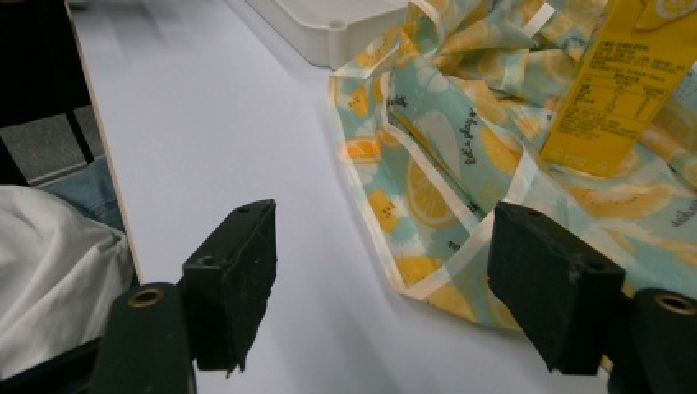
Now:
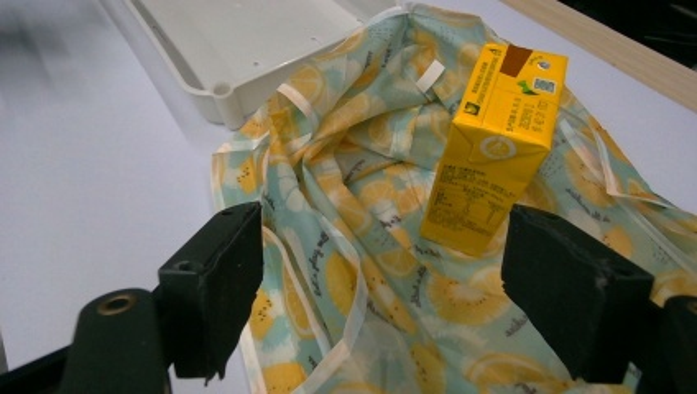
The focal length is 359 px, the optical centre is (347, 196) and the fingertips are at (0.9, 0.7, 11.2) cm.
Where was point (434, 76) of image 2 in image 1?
[544, 19]
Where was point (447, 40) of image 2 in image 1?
out of view
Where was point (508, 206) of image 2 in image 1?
[670, 86]
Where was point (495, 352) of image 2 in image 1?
[663, 240]
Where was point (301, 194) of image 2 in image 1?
[444, 78]
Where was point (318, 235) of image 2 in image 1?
[468, 108]
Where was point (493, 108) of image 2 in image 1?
out of view
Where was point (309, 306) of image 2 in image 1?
[450, 189]
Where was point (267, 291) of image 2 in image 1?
[388, 195]
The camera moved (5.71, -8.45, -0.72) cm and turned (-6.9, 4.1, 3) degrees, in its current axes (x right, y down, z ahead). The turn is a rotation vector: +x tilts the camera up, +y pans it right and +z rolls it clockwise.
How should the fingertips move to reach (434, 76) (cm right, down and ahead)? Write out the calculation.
Match in image 1: (544, 19)
Lens distortion: small
Without the rotation = (544, 19) rotated by (6.9, -4.1, -3) degrees = (513, -41)
Disparity in y = -41 - 76 = -117 px
Pixels from centre = -41 - 196 = -237 px
Depth = (focal length * move down - pixels from centre * move ahead) / disparity = (359 * (-8.45) - (-237) * (-0.72)) / (-117) = (-3033.55 - 170.64) / (-117) = -3204.19 / (-117) = 27.4 cm
Right of the camera: about 6.7 cm
Down from the camera: about -9.3 cm
From the fingertips = (right, down, depth) - fingertips = (6.7, -9.3, 27.4) - (0.9, 0.7, 11.2) = (5.8, -10.0, 16.2) cm
Is that point where the fingertips would close? no
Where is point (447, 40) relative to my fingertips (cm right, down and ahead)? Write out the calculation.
Match in image 1: out of view, so can't triangulate
Depth by eye: about 25.6 cm
Right of the camera: about 7.2 cm
Down from the camera: about -11.3 cm
From the fingertips = (right, down, depth) - fingertips = (7.2, -11.3, 25.6) - (0.9, 0.7, 11.2) = (6.3, -12.0, 14.4) cm
Is that point where the fingertips would close? no
